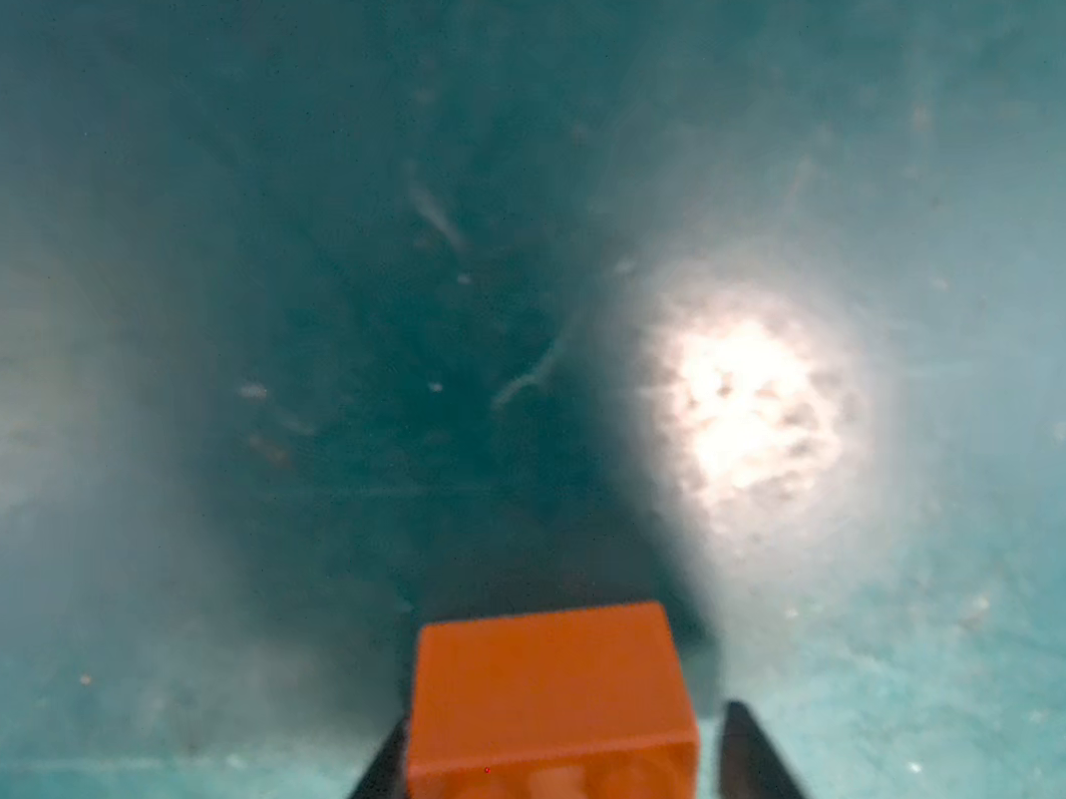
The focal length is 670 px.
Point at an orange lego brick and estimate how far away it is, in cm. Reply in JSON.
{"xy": [557, 738], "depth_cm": 7.3}
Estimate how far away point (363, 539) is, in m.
0.076
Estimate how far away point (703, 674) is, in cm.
9.2
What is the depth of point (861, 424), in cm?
7.7
